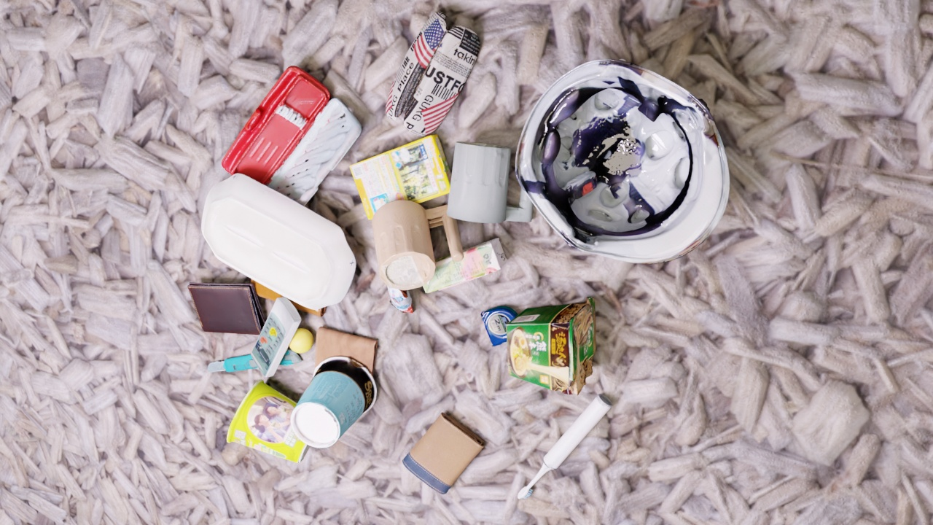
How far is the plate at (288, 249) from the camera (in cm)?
101.8
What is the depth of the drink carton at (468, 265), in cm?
98.0
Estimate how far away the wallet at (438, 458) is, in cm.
107.2
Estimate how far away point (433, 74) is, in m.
0.901
